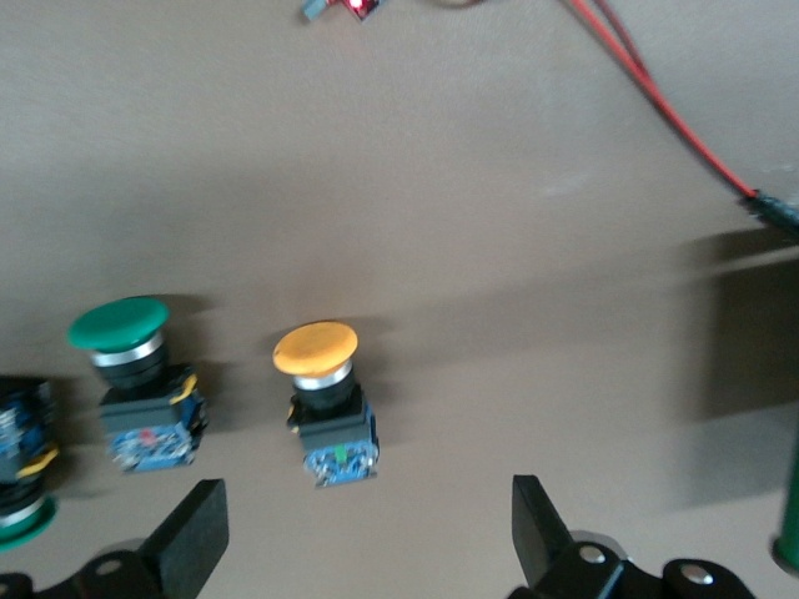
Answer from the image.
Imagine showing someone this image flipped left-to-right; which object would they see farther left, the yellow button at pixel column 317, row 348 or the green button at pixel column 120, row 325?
The yellow button
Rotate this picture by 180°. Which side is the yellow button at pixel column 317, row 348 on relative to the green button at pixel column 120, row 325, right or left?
Left
